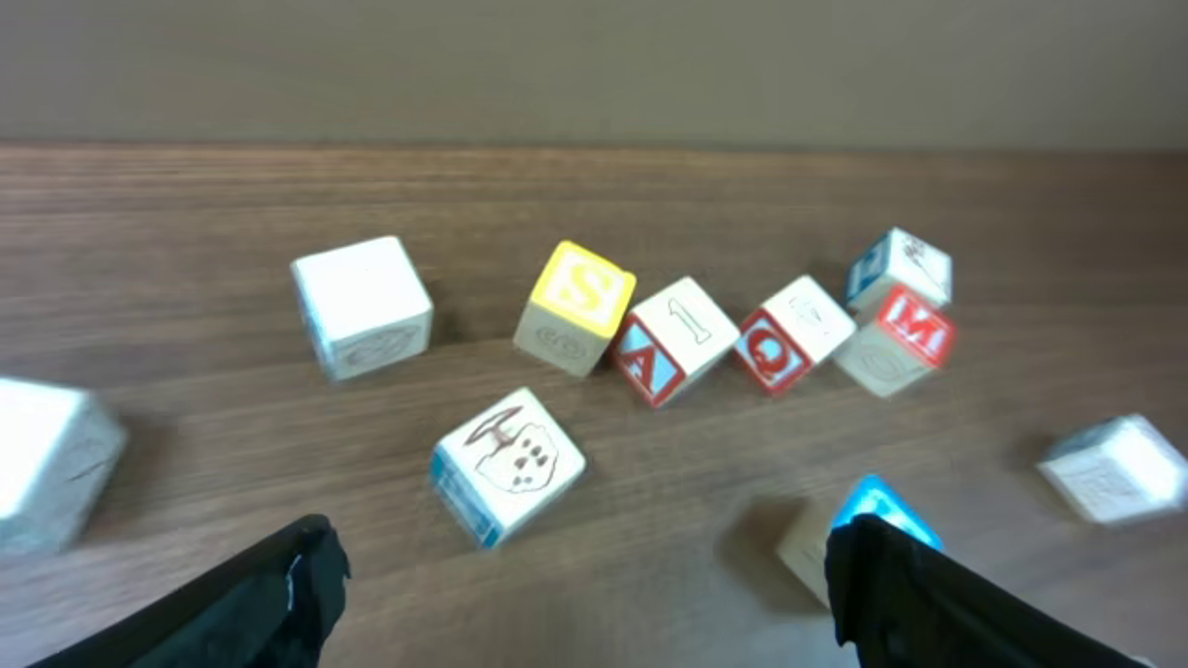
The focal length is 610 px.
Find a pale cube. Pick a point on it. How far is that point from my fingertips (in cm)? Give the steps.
Where the fingertips would meet: pixel (589, 549), depth ≈ 9.5 cm
Pale cube: pixel (364, 297), depth ≈ 17.6 cm
Forward = object depth − fingertip depth = 17.6 − 9.5 = 8.1 cm
Right of the fingertips ≈ -6.6 cm
Down from the fingertips ≈ -4.5 cm
Distance = √(forward² + right² + down²) = √(8.1² + (-6.6)² + (-4.5)²) = 11.4 cm
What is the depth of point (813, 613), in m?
0.203
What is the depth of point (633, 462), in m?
0.211
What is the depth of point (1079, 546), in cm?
25.2
